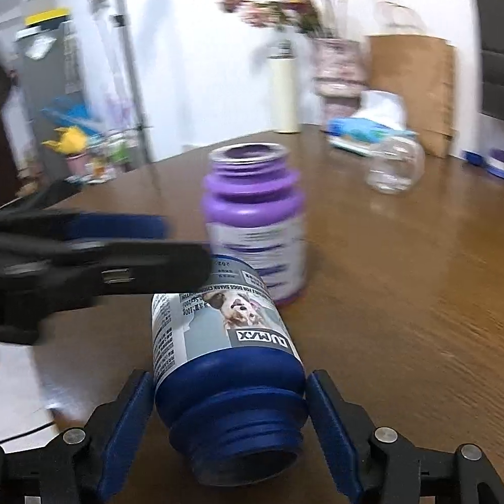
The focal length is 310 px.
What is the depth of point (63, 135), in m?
1.97
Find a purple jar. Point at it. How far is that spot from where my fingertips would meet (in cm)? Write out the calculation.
Where the fingertips would meet: at (232, 379), depth ≈ 12.9 cm
Purple jar: at (253, 200), depth ≈ 16.4 cm
Forward = object depth − fingertip depth = 16.4 − 12.9 = 3.5 cm
Right of the fingertips ≈ 1.2 cm
Down from the fingertips ≈ -8.6 cm
Straight-line distance = √(forward² + right² + down²) = √(3.5² + 1.2² + (-8.6)²) = 9.4 cm
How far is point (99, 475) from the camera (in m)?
0.06
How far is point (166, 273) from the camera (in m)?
0.10
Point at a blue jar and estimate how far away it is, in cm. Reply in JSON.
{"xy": [230, 373], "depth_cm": 9.5}
